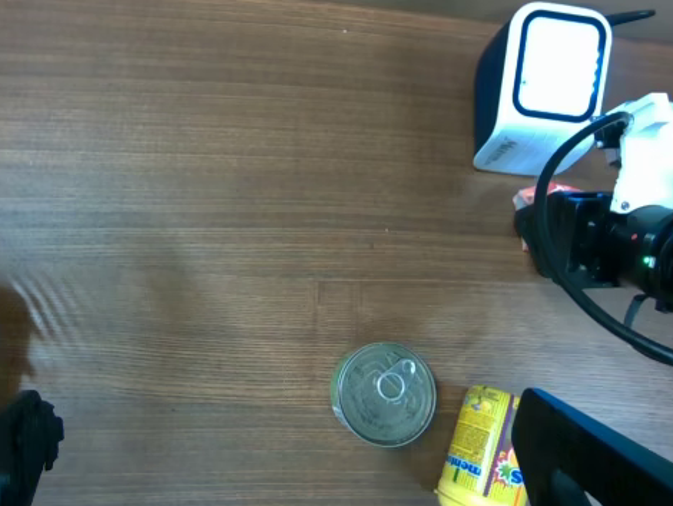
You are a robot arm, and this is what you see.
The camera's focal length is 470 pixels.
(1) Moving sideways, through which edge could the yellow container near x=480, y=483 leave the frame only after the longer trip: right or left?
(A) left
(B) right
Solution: (A)
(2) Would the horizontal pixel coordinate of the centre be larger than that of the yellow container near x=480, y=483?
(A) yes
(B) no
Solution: (B)
